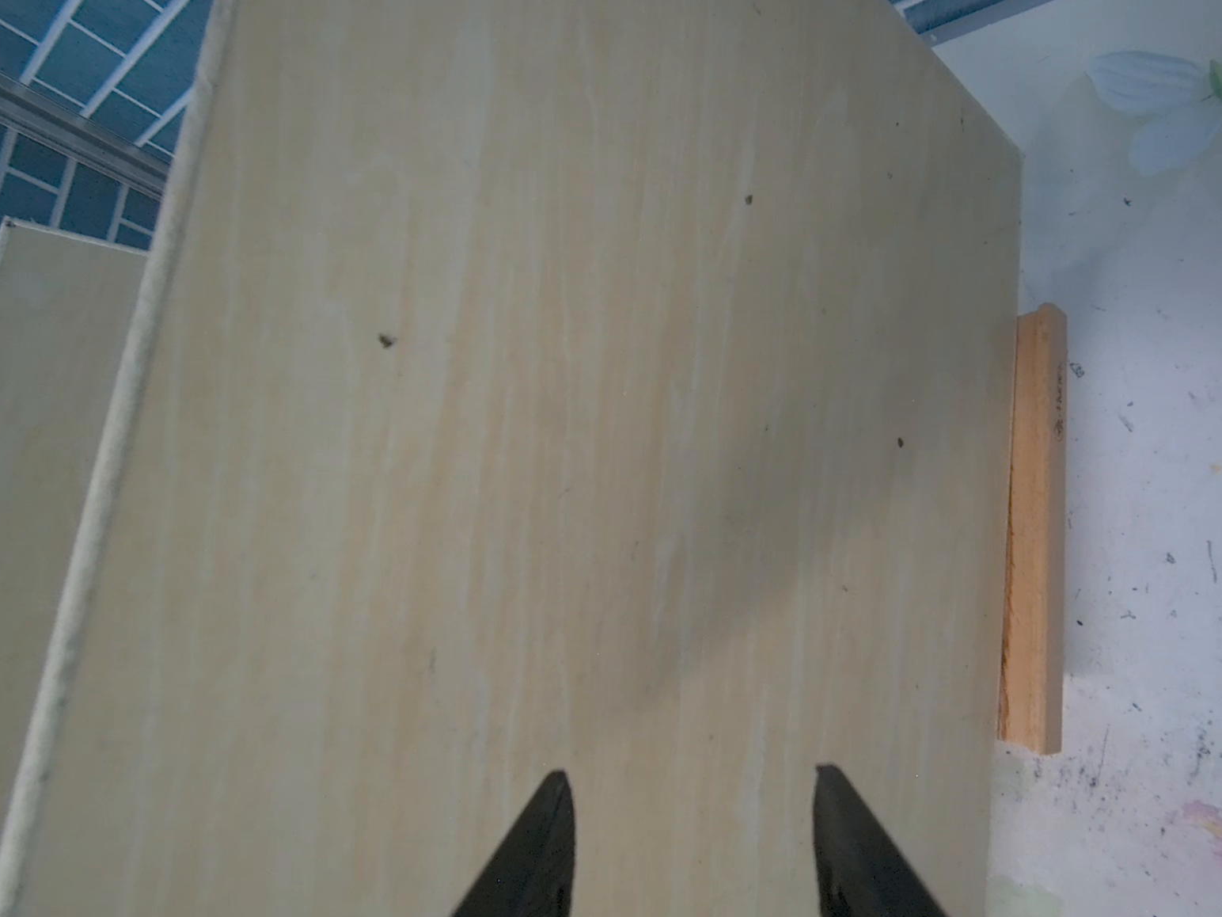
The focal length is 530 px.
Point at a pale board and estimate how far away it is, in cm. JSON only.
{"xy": [610, 533], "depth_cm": 13.5}
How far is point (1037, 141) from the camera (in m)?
0.330
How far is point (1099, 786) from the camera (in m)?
0.261
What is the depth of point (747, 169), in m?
0.162
